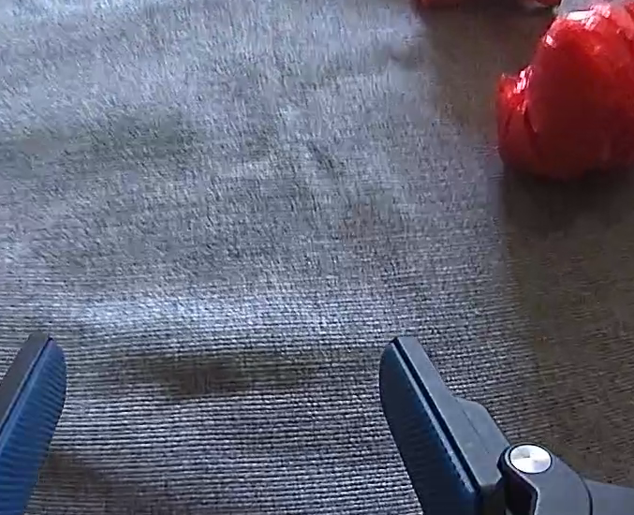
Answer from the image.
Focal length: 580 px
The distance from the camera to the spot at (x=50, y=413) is 10.0 cm.
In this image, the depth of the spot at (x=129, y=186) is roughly 16.7 cm.
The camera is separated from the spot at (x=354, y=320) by 15.3 cm.
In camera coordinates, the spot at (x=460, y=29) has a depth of 20.9 cm.
